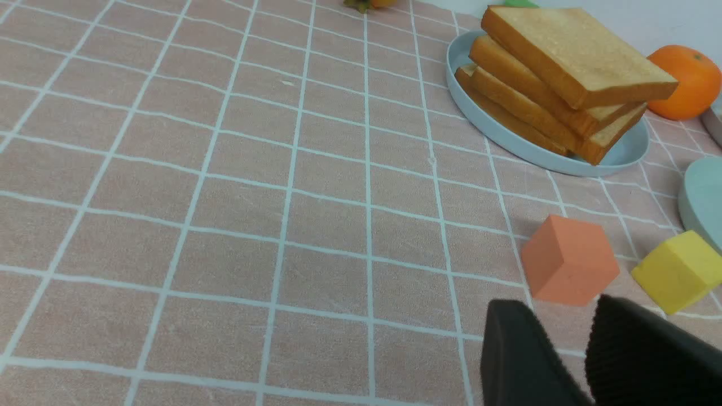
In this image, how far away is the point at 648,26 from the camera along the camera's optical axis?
0.548 metres

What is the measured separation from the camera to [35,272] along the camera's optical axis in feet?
0.725

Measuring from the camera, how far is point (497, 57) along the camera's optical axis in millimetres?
385

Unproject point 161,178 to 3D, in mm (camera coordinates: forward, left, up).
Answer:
(286, 114, 17)

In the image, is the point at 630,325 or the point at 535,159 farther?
the point at 535,159

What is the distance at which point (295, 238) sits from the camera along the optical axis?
0.289m

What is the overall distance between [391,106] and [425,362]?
0.204 m

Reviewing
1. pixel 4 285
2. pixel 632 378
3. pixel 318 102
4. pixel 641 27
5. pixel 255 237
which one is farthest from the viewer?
pixel 641 27

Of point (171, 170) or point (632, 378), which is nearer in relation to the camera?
point (632, 378)

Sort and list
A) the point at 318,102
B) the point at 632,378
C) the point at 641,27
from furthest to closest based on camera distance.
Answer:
the point at 641,27
the point at 318,102
the point at 632,378

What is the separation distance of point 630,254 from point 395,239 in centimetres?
17.0

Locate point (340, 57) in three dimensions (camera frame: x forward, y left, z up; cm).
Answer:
(42.3, 2.0, 12.6)

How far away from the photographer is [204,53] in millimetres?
382

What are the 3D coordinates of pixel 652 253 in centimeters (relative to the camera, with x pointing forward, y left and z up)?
(31.5, -17.7, -2.7)

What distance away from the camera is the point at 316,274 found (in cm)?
27.8

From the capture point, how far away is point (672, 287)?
1.010ft

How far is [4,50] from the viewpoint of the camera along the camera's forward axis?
1.016 ft

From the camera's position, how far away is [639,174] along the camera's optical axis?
427mm

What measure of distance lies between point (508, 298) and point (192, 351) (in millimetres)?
173

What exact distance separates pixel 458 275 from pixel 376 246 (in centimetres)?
5.0

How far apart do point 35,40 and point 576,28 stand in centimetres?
37.8

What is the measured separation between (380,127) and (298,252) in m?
0.130

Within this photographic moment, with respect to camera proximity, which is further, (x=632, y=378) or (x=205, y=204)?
(x=205, y=204)
